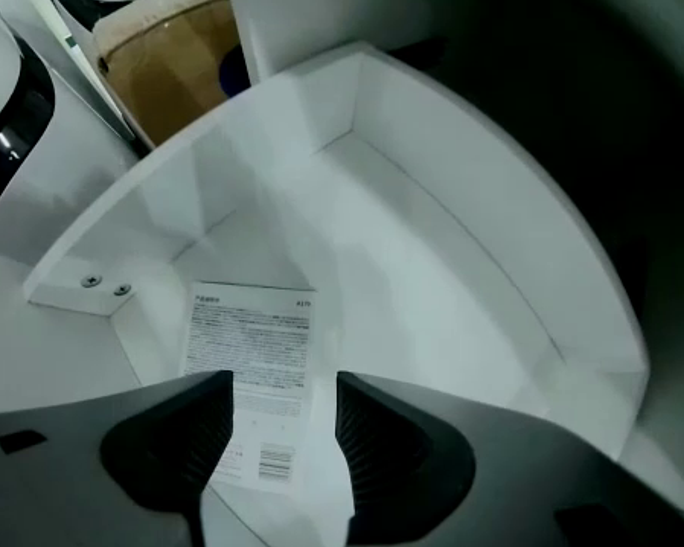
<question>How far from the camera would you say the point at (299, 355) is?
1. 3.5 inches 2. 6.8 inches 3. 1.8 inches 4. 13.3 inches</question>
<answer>2</answer>
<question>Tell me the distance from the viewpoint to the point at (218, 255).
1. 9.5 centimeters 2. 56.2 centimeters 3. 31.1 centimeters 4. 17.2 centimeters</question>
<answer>4</answer>
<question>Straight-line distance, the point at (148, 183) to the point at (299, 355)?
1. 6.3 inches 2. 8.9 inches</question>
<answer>1</answer>
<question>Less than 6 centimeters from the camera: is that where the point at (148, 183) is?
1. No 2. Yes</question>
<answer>1</answer>
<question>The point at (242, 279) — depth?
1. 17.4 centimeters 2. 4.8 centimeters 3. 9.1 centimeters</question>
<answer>1</answer>
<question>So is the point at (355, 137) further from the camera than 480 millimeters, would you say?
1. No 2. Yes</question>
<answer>1</answer>
